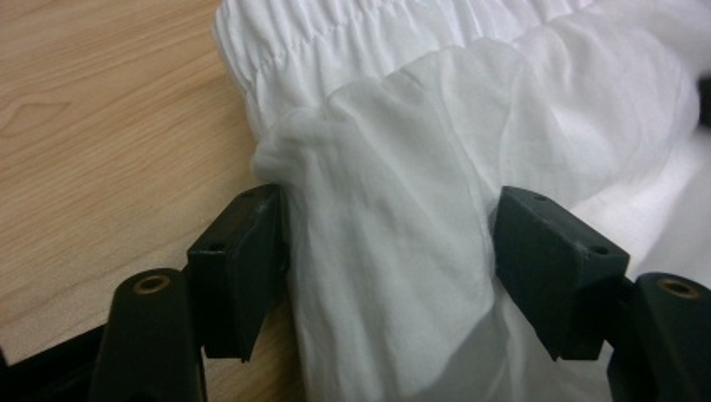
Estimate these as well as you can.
The distance from the camera to the spot at column 619, row 347 is 2.5 in.
The 3D distance between the spot at column 535, row 287 and the spot at column 639, row 334 comes to 0.8 in.
Taking depth into account, the spot at column 406, row 339 and the spot at column 101, row 310 are 3.1 in apart.
The straight-line distance between the spot at column 62, row 133 and the spot at column 619, row 347 is 6.3 in.
From the viewpoint of this photo, the spot at column 406, row 339 is 3.2 in away.
